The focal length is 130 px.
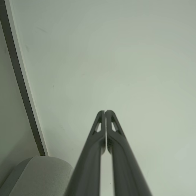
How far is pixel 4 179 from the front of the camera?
63.6 centimetres

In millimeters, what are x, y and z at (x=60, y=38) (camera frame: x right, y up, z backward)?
(-179, 281, -644)

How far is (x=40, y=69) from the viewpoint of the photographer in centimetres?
71.4

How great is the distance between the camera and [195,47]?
61.5cm

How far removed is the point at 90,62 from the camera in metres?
0.681

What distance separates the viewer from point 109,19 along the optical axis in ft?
1.962

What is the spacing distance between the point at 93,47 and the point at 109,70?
13.4 centimetres

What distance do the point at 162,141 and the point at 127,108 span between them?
35.6 cm

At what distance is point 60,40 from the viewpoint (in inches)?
25.47

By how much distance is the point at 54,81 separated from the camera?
738 millimetres

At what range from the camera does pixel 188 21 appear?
573mm

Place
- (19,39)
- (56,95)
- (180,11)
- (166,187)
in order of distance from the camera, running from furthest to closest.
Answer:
(166,187) → (56,95) → (19,39) → (180,11)

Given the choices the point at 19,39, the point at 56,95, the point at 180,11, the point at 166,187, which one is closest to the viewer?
the point at 180,11

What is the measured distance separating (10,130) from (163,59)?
2.834 ft

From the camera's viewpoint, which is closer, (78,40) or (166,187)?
(78,40)

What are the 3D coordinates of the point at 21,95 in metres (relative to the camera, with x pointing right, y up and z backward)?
(-0.440, 0.011, -0.780)

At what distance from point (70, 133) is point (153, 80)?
0.611m

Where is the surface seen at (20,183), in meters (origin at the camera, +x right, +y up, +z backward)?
(-0.354, -0.391, -0.584)

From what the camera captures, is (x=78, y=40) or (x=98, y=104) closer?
(x=78, y=40)

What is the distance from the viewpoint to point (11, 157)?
69.3cm

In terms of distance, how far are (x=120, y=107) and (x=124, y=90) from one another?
0.360 feet

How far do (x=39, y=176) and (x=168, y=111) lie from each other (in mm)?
776

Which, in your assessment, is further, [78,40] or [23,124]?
[23,124]
